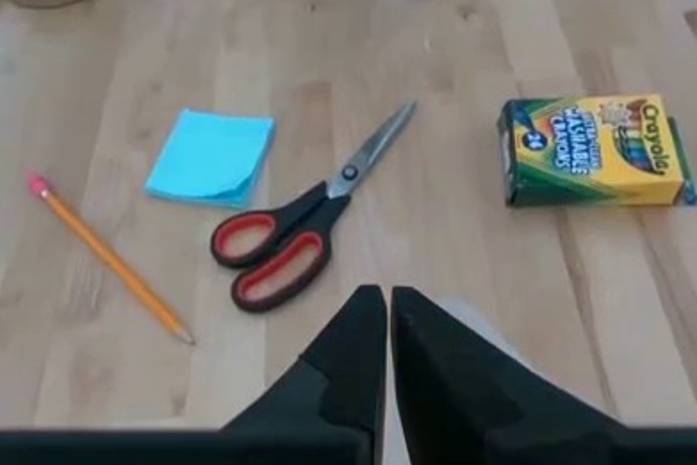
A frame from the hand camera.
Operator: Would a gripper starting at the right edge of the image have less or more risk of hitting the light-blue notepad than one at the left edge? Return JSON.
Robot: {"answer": "less"}
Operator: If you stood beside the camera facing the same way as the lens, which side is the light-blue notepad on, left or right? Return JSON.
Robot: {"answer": "left"}
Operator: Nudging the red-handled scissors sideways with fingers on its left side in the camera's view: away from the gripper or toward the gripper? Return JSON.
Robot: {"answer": "toward the gripper"}
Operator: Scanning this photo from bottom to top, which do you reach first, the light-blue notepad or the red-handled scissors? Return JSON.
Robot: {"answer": "the red-handled scissors"}
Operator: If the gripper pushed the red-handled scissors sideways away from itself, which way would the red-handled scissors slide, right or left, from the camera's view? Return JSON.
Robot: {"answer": "left"}
